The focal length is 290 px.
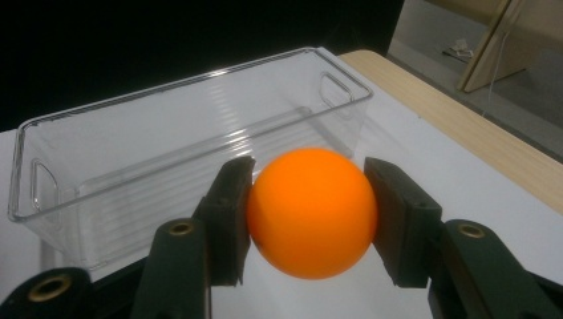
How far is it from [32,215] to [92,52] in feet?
3.14

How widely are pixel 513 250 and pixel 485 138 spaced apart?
0.16m

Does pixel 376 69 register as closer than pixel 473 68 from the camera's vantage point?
Yes

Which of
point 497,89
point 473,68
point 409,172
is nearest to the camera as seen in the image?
point 409,172

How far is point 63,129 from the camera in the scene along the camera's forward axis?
225 mm

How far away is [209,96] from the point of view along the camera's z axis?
27.0cm

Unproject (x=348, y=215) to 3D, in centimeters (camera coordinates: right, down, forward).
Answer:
(1.8, 1.5, 7.6)

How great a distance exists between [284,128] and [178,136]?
4.93 inches

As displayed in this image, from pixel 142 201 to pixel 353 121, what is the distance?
17.6 cm

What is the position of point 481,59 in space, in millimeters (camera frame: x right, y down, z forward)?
(974, -486, 1392)

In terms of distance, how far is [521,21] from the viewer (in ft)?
4.04

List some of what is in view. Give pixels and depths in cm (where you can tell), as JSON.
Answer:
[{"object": "orange ball", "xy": [310, 212], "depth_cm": 7.5}, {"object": "clear bin", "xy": [165, 153]}]

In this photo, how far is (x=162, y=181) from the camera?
190 mm

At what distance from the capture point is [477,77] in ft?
4.80

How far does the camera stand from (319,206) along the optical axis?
75 mm

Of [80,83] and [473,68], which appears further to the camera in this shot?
[473,68]

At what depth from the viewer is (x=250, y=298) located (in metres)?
0.20

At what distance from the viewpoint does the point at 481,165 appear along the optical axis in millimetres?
284
